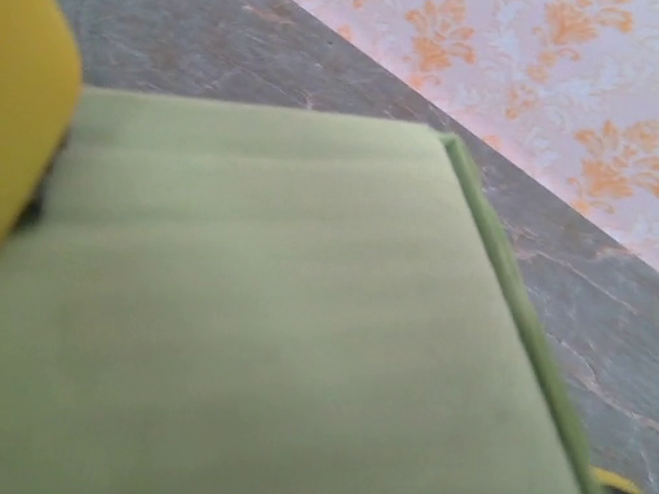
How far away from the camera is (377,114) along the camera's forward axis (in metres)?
0.301

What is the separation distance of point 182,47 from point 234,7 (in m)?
0.081

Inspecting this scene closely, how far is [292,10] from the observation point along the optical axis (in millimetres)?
373

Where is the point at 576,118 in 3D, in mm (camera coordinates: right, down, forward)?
(151, -78, 294)

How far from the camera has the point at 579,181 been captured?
305 mm

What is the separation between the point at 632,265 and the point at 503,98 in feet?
0.429

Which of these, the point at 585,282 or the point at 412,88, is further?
the point at 412,88

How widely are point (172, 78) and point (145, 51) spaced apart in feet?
0.083

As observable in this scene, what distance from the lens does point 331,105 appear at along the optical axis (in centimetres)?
28.8

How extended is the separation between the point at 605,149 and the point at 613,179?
0.061 feet

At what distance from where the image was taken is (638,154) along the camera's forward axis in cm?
27.9

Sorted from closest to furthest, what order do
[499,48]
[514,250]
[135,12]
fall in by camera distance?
[514,250]
[135,12]
[499,48]

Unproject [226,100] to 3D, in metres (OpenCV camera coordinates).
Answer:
(-0.051, -0.073, 0.255)

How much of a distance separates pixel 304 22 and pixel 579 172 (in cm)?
21.8

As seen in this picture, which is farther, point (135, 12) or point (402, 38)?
point (402, 38)

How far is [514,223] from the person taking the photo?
0.877 ft

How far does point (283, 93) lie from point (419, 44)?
4.89 inches

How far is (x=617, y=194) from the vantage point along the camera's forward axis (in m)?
0.293

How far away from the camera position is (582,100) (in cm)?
28.9

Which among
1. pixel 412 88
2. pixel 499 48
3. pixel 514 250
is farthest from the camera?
pixel 412 88

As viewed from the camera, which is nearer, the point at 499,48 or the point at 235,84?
the point at 235,84

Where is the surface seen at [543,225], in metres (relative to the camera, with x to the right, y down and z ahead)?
(0.121, -0.012, 0.277)

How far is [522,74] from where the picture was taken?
0.307 metres
